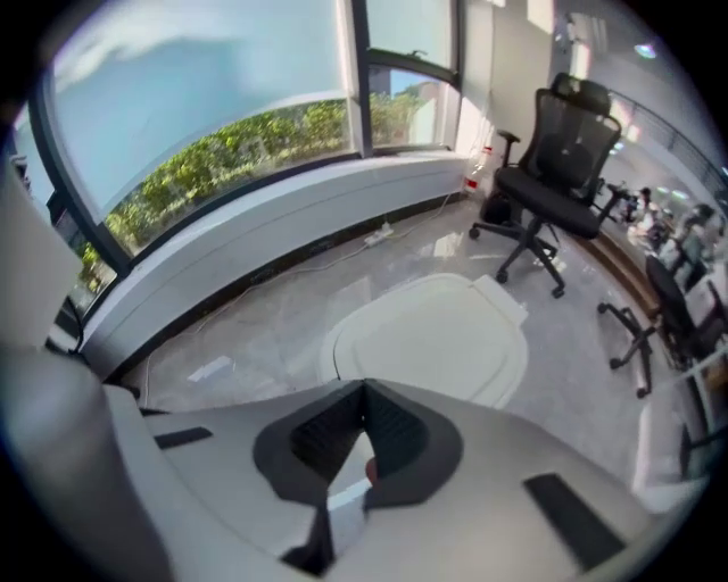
which nearer the surface at x=222, y=252 vs the surface at x=297, y=271 - the surface at x=222, y=252
depth at the surface at x=306, y=315 - 0.708 metres
distance camera to the surface at x=237, y=391 - 0.508 metres
camera range to the surface at x=279, y=237 - 0.752 metres
the surface at x=362, y=154 depth (from camera) - 0.886 metres
range the surface at x=421, y=213 to the surface at x=362, y=154 - 0.572 metres
sensor-to-surface at x=421, y=213 distance - 1.148 metres
the surface at x=306, y=315 ↔ the surface at x=237, y=391 distance - 0.421 metres
